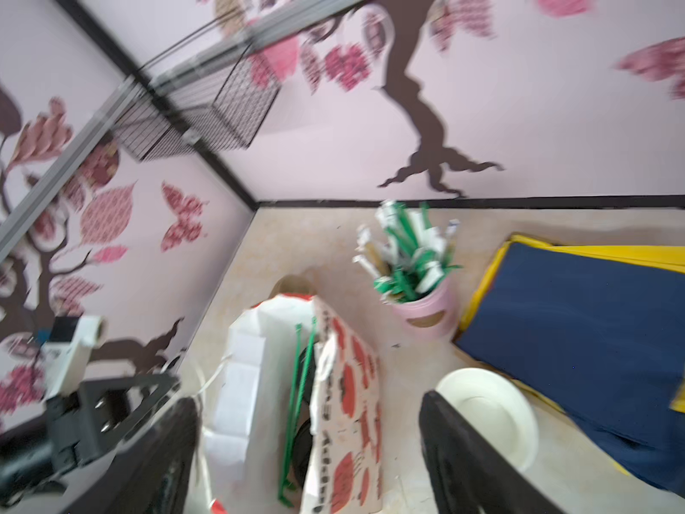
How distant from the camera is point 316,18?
406mm

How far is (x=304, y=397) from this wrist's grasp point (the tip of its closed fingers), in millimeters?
366

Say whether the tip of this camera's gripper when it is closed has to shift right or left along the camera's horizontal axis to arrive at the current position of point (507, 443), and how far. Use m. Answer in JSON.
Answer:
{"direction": "right", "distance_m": 0.196}

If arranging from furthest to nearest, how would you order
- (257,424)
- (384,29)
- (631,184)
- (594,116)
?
(631,184)
(594,116)
(384,29)
(257,424)

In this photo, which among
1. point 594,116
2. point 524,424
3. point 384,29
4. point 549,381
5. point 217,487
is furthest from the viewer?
point 594,116

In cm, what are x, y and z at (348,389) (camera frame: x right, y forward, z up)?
(0.3, 35.1, -14.6)

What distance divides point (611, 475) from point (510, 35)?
52.4cm

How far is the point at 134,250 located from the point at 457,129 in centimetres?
75.9

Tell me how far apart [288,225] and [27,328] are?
0.605 metres

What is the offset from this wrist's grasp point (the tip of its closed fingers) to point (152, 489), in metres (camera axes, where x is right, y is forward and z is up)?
(-0.034, -0.027, -0.008)

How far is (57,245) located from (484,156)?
0.872m

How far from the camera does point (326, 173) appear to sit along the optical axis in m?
0.743

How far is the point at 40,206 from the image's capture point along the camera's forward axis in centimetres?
47.6

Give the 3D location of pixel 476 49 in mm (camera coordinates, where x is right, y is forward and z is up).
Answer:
(190, 433, 283)

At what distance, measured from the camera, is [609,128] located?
1.580 feet

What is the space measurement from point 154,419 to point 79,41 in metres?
0.711

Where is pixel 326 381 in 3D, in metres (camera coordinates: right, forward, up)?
(-0.019, 0.296, -0.117)

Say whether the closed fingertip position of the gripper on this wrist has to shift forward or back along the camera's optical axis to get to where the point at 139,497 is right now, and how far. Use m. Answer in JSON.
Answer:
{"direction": "back", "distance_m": 0.033}

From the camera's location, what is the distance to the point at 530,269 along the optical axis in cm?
48.5

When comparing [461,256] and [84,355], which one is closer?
[84,355]

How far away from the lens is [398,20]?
421 mm

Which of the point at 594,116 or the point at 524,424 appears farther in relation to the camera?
the point at 594,116

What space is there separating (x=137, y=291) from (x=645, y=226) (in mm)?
997

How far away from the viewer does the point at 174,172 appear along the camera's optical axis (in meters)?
0.719

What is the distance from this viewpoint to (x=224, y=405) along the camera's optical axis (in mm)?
335

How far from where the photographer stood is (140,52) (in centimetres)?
56.3

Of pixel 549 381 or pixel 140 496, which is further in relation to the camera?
pixel 549 381
